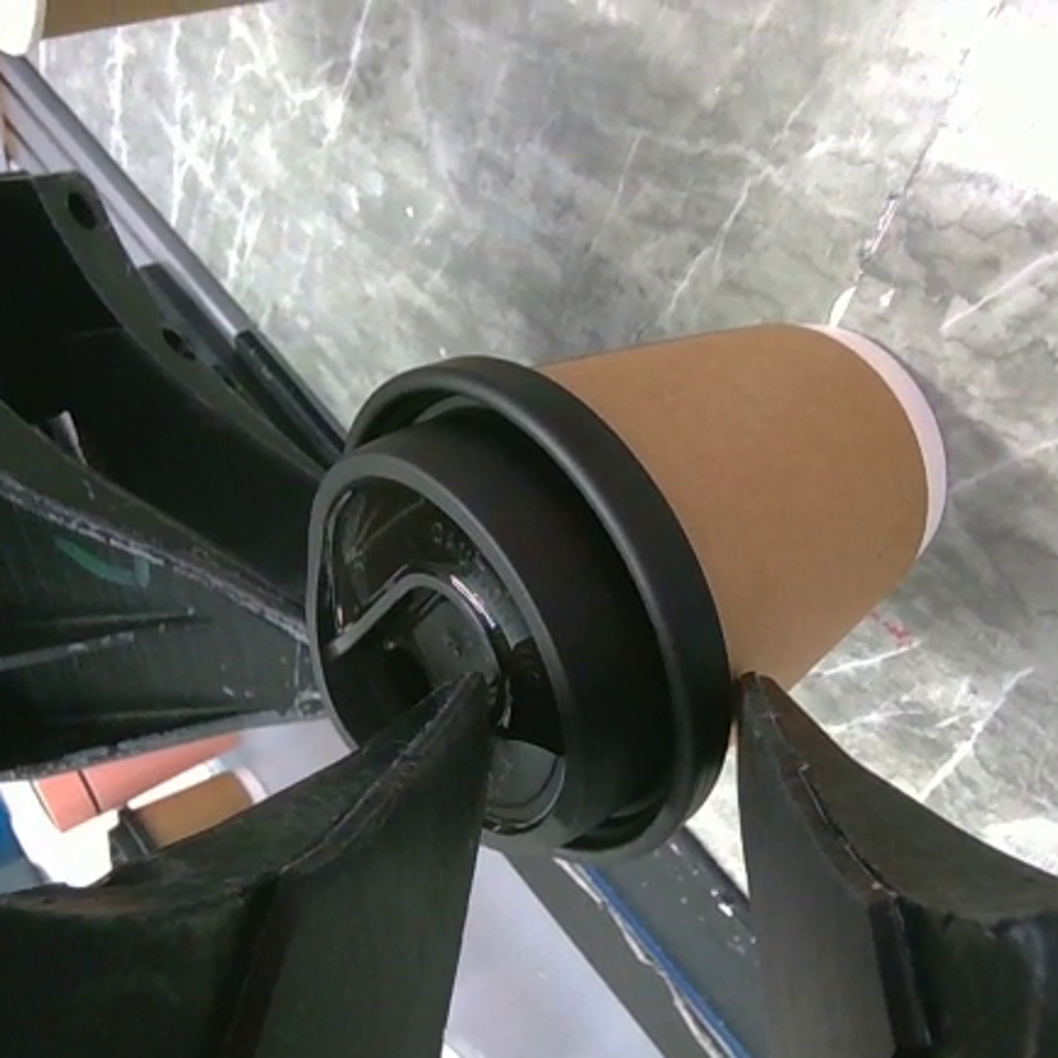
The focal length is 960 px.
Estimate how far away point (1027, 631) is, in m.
0.20
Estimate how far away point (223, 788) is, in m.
0.75
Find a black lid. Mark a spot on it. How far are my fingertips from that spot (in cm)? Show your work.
Where the fingertips would meet: at (609, 698), depth: about 14.9 cm
Black lid: at (492, 536), depth: about 13.2 cm
Ahead = object depth - fingertip depth = 13.2 - 14.9 = -1.7 cm
Right of the fingertips: about -1.5 cm
Down from the fingertips: about -2.4 cm
Distance = sqrt(ahead^2 + right^2 + down^2) = sqrt((-1.7)^2 + (-1.5)^2 + (-2.4)^2) = 3.3 cm
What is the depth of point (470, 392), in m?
0.14
